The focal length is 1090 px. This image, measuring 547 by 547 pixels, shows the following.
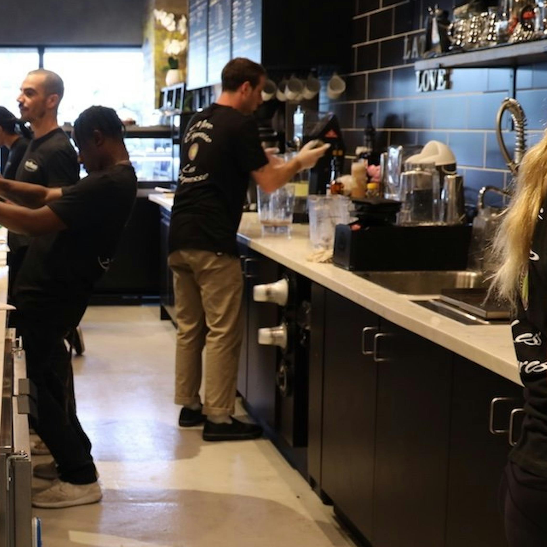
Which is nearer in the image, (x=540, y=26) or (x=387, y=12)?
(x=540, y=26)

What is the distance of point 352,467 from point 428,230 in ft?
2.84

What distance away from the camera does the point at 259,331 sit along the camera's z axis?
4.74m

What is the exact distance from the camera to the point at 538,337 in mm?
1589

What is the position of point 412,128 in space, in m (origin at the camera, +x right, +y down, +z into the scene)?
(0.65, -0.68, 5.09)

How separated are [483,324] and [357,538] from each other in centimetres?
128

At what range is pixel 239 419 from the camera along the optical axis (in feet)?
16.9

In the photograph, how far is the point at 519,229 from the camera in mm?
1648

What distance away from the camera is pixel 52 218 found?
387 cm

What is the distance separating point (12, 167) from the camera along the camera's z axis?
19.6 ft

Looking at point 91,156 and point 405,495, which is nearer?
point 405,495

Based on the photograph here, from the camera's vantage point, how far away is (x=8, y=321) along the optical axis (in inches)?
147

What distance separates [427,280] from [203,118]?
1.54 meters

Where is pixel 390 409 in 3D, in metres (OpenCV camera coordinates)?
(0.34, 0.40, 3.19)

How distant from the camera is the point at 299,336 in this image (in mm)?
4279

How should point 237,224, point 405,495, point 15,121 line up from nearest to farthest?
1. point 405,495
2. point 237,224
3. point 15,121

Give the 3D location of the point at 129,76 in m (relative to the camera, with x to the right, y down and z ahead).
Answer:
(-1.57, -2.14, 11.94)

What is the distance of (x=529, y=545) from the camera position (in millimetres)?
1587

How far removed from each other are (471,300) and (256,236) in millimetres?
2047

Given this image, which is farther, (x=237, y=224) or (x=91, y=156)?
(x=237, y=224)

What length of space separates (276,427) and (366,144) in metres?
1.66

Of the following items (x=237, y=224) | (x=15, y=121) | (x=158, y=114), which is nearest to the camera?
(x=237, y=224)

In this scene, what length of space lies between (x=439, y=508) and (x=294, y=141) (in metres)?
4.06
